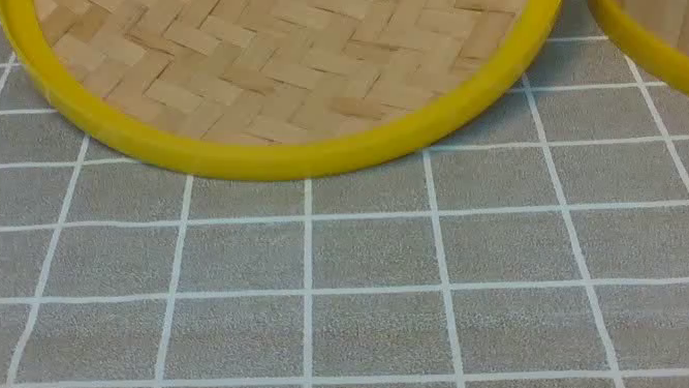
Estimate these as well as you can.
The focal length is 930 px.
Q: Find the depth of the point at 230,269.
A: From the lens, the point at 230,269 is about 13 in away.
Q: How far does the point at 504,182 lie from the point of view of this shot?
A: Relative to the camera, the point at 504,182 sits at a depth of 14 in.
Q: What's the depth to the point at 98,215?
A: The point at 98,215 has a depth from the camera of 14 in.
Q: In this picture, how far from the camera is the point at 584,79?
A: The image puts the point at 584,79 at a depth of 16 in.
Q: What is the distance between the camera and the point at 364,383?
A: Relative to the camera, the point at 364,383 sits at a depth of 11 in.
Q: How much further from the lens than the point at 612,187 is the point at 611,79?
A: The depth offset of the point at 611,79 relative to the point at 612,187 is 2 in.
